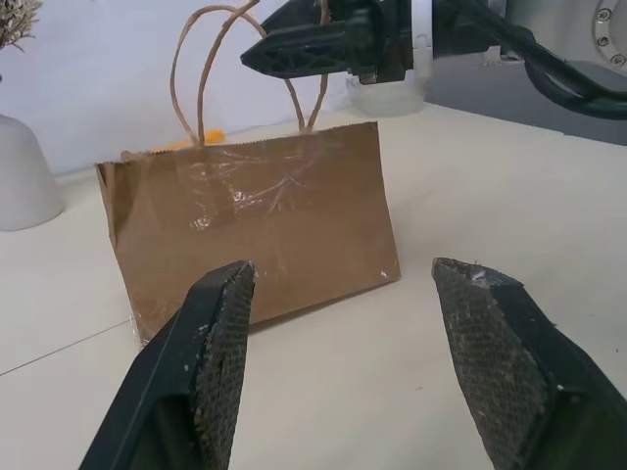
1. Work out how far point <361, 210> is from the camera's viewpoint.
Point <361, 210> sits about 29.3cm away.
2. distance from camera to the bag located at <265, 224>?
I'd say 27.0cm.
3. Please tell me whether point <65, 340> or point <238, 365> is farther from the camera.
Point <65, 340> is more distant.
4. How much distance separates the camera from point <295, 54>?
Looks like 20.9cm.
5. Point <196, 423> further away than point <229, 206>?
No.
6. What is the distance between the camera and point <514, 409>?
Roughly 6.5cm from the viewpoint.
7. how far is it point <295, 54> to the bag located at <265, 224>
It comes to 11.2cm.
